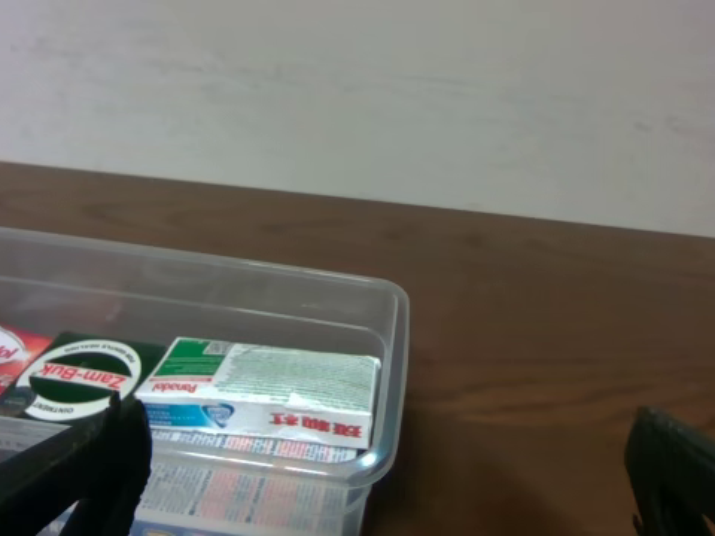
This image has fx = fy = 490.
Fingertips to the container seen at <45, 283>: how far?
approx 29.3 centimetres
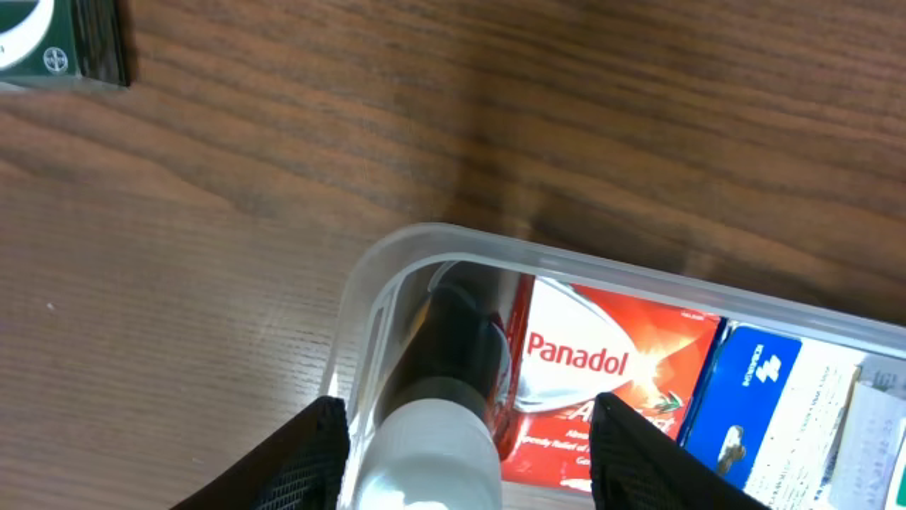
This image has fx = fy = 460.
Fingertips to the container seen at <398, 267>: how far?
approx 10.6 centimetres
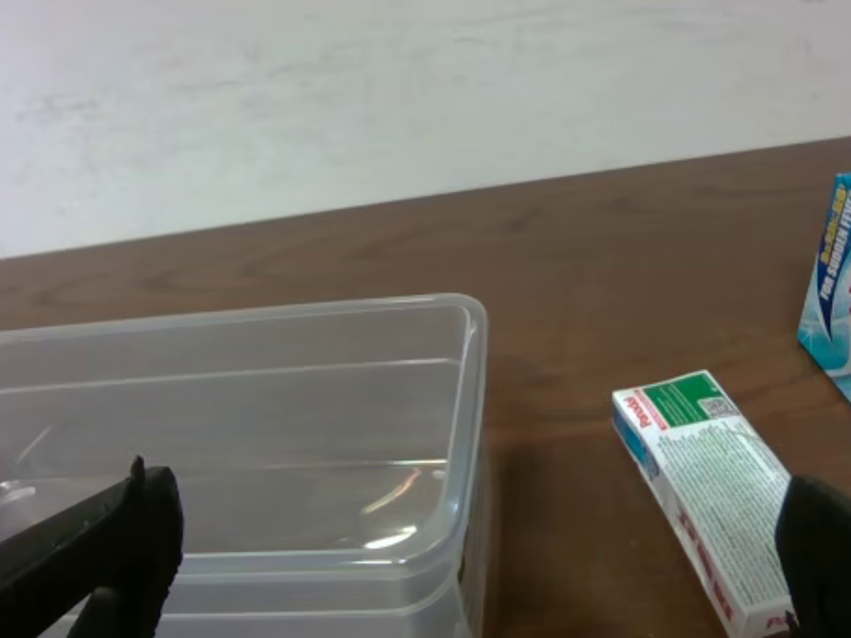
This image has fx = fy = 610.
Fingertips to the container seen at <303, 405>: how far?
approx 22.5 centimetres
